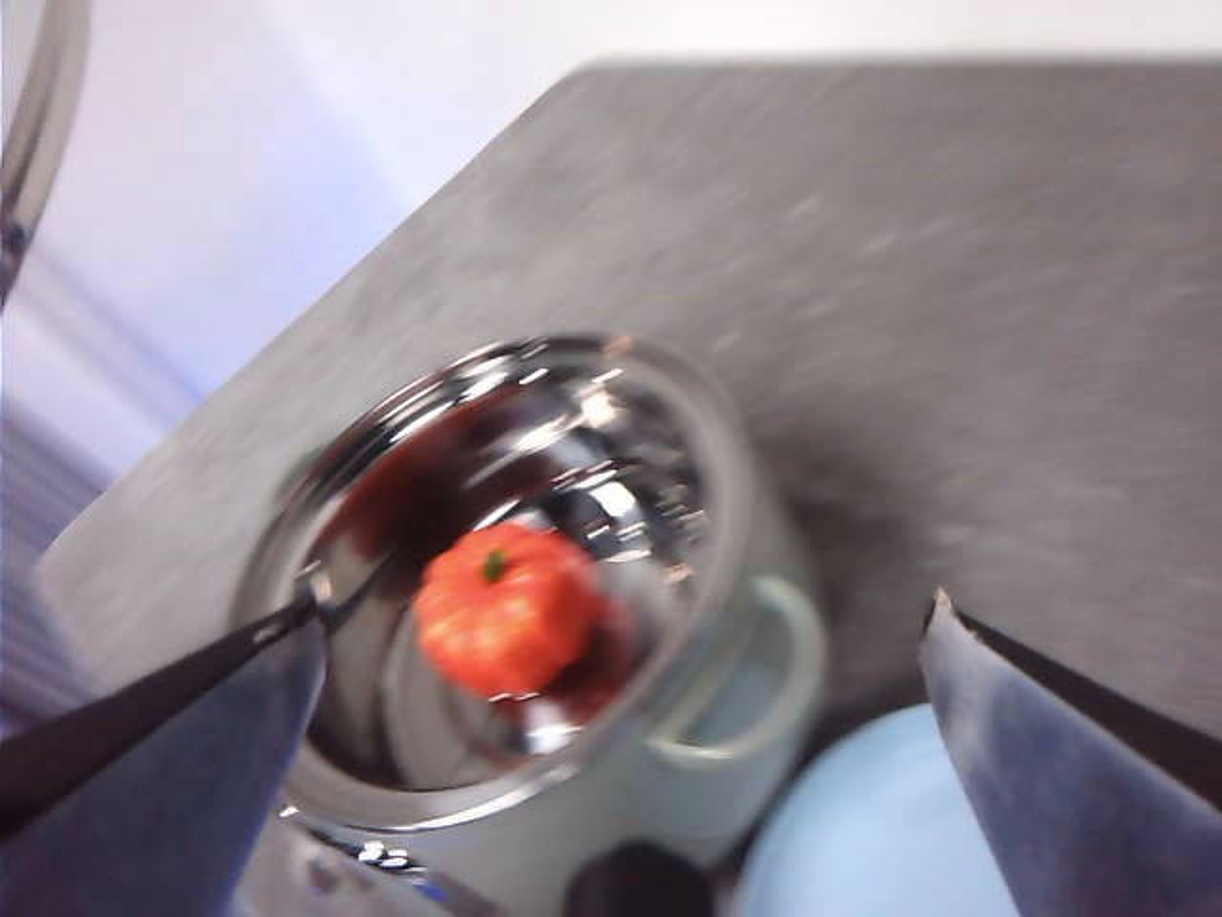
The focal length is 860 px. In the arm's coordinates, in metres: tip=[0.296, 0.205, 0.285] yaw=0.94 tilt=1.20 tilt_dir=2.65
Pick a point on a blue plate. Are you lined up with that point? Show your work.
Blue plate: at (881, 822)
Spot straight below the gripper: below the picture
Error right in the picture ≈ 0.034 m
Error up in the picture ≈ -0.055 m, after correcting for the viewing angle (in raw pixels, the point is above the landing spot)
Picture right, in the arm's axes = (cos(yaw), sin(yaw)) = (cos(0.94), sin(0.94)) = (0.590, 0.808)
Picture up, in the arm's axes = (-sin(yaw), cos(yaw)) = (-0.808, 0.590)
Move = error right * picture right + error up * picture up = 0.034 * (0.590, 0.808) + (-0.055) * (-0.808, 0.590) = (0.065, -0.005) m
New position = tip + move = (0.296, 0.205) + (0.065, -0.005) = (0.361, 0.200) m
Distance to move = sqrt(0.065^2 + (-0.005)^2) = 0.065 m
Lined up (within 0.02 m)? 0.065 >= 0.02, so no
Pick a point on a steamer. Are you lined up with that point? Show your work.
Steamer: at (573, 365)
Spot straight below the gripper: below the picture
Error right in the picture ≈ -0.071 m
Error up in the picture ≈ 0.249 m
Picture right, in the arm's axes = (cos(yaw), sin(yaw)) = (cos(0.94), sin(0.94)) = (0.590, 0.808)
Picture up, in the arm's axes = (-sin(yaw), cos(yaw)) = (-0.808, 0.590)
Move = error right * picture right + error up * picture up = -0.071 * (0.590, 0.808) + 0.249 * (-0.808, 0.590) = (-0.243, 0.090) m
New position = tip + move = (0.296, 0.205) + (-0.243, 0.090) = (0.053, 0.295) m
Distance to move = sqrt((-0.243)^2 + 0.090^2) = 0.259 m
Lined up (within 0.02 m)? 0.259 >= 0.02, so no
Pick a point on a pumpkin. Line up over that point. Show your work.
Pumpkin: at (506, 608)
Spot straight below the gripper: below the picture
Error right in the picture ≈ -0.105 m
Error up in the picture ≈ 0.136 m
Picture right, in the arm's axes = (cos(yaw), sin(yaw)) = (cos(0.94), sin(0.94)) = (0.590, 0.808)
Picture up, in the arm's axes = (-sin(yaw), cos(yaw)) = (-0.808, 0.590)
Move = error right * picture right + error up * picture up = -0.105 * (0.590, 0.808) + 0.136 * (-0.808, 0.590) = (-0.172, -0.005) m
New position = tip + move = (0.296, 0.205) + (-0.172, -0.005) = (0.124, 0.200) m
Distance to move = sqrt((-0.172)^2 + (-0.005)^2) = 0.172 m
Lined up to begin with (within 0.02 m)? 0.172 >= 0.02, so no
